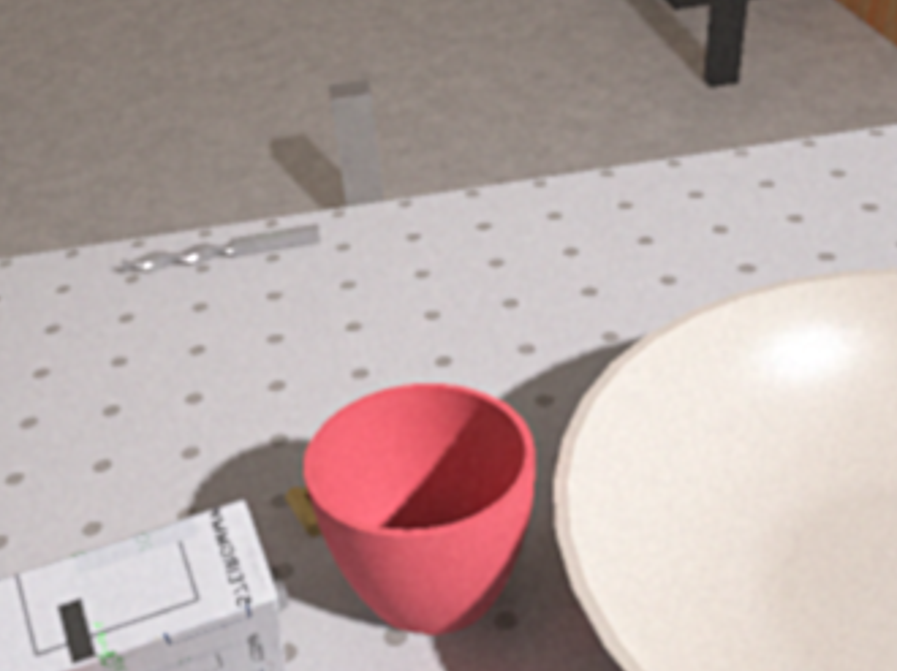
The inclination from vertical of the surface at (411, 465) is 12°.
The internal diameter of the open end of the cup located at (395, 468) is 4.8 cm.
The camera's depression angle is 35°.
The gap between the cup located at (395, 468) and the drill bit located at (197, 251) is 15.4 cm.
